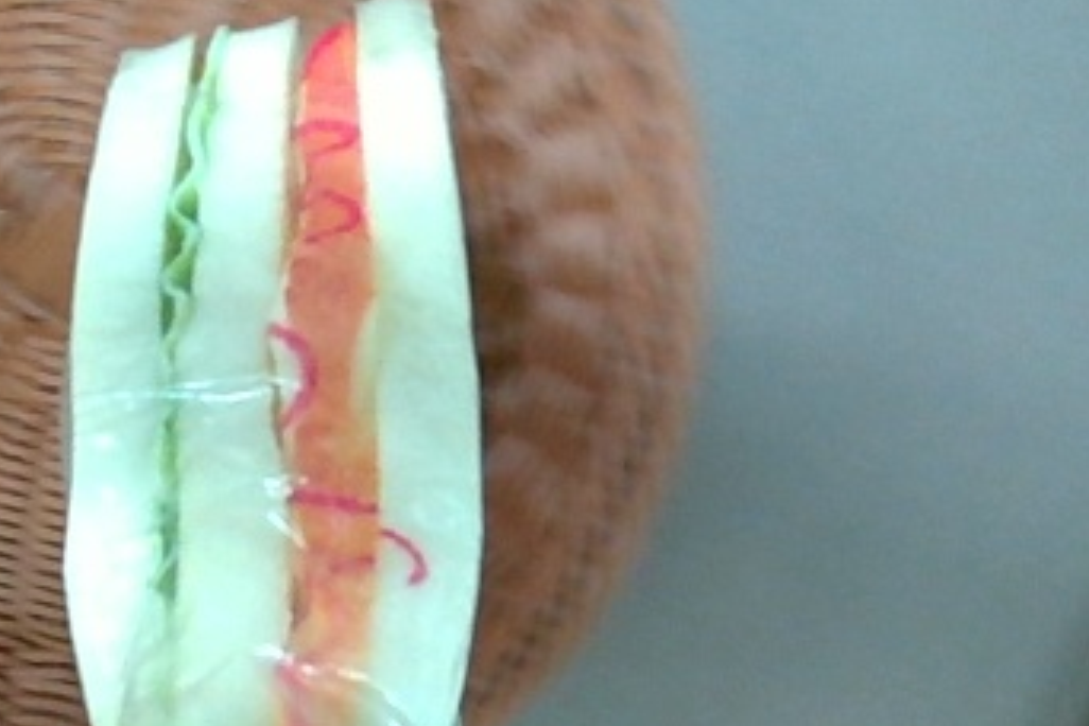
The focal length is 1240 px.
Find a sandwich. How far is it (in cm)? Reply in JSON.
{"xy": [272, 577], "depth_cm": 14.0}
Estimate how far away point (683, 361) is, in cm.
25.4
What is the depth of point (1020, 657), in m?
0.322
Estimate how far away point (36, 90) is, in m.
0.302
